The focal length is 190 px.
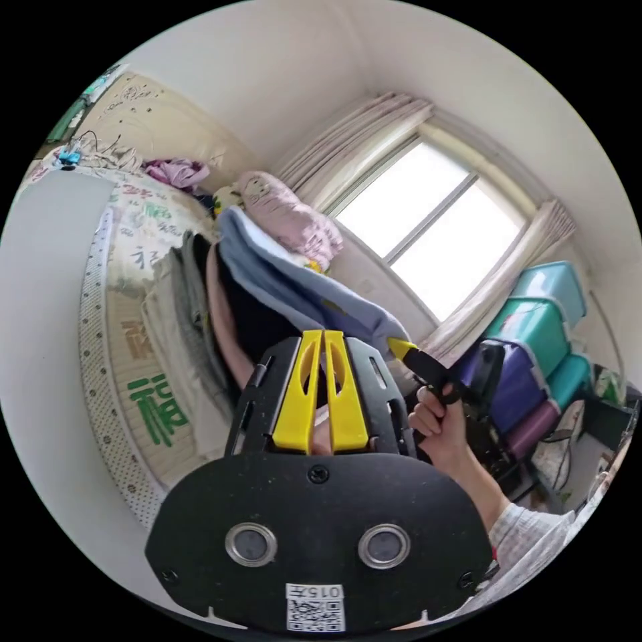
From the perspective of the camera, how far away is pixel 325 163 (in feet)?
4.316

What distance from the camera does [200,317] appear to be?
266 mm

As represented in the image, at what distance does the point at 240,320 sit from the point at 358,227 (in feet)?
5.649

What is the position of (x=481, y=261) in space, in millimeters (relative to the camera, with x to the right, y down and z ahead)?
(1460, -610, 1308)

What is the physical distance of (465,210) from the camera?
1292 millimetres

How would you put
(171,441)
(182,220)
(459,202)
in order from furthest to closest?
1. (459,202)
2. (182,220)
3. (171,441)

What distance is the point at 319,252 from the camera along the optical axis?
104.3 cm

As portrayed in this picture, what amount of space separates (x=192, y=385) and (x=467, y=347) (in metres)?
1.339

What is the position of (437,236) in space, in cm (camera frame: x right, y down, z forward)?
(104.1, -83.1, 142.1)

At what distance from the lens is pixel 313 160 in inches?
52.57

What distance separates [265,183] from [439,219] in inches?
60.00

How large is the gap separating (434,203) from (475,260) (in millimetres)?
662

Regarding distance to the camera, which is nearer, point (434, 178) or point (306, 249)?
point (306, 249)

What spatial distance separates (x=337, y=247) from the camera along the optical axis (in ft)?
4.163

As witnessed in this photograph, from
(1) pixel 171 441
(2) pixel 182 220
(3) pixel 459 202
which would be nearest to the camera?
(1) pixel 171 441

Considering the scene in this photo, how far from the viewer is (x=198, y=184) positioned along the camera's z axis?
3.387ft

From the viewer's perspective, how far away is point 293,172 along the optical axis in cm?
141.6

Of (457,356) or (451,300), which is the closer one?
(457,356)

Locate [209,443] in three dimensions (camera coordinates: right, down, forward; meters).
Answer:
(-0.156, 0.160, 0.199)

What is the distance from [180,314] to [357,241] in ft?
4.871

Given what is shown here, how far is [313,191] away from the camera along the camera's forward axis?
4.556ft

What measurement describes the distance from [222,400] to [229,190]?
1444 mm

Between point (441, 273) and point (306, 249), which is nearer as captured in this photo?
point (306, 249)
